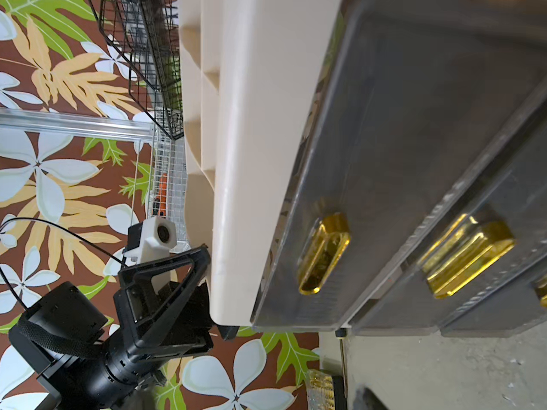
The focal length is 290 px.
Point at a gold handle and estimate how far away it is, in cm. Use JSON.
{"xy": [330, 236], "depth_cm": 11.8}
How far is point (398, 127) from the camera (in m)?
0.089
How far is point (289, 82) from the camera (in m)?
0.081
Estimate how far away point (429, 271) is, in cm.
14.8
